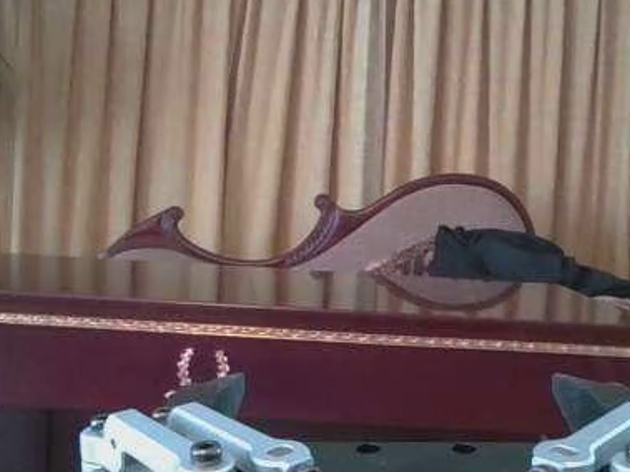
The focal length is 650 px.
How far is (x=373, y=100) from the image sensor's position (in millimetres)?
2921

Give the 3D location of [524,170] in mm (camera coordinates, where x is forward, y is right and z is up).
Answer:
(2935, 968, 304)

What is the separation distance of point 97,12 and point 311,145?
112.7cm

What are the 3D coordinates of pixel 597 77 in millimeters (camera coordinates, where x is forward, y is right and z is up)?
(2906, 1308, 736)

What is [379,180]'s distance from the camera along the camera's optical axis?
9.730 ft

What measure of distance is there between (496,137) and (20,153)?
2.157 meters

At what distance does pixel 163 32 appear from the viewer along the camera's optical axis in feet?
9.802

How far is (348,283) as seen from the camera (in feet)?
3.500

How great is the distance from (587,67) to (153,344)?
105.41 inches

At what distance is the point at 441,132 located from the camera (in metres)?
2.961

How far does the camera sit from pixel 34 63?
3016 mm

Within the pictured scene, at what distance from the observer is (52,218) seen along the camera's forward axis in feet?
10.010

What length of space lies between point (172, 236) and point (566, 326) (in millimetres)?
1867

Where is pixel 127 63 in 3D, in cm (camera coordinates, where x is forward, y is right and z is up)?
(299.8, -83.7, 77.5)

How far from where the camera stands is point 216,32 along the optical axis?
2.941 metres

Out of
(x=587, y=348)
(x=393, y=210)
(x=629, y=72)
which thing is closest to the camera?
(x=587, y=348)

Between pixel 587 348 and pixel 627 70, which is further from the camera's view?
pixel 627 70

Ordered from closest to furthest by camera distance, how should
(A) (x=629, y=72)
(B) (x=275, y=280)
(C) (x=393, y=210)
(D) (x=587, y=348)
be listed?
(D) (x=587, y=348), (B) (x=275, y=280), (C) (x=393, y=210), (A) (x=629, y=72)

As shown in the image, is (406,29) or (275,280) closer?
(275,280)

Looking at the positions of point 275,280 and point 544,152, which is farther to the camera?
point 544,152

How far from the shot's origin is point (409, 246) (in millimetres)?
2193

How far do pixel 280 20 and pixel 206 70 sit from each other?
399 millimetres

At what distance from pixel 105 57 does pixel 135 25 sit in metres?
0.196
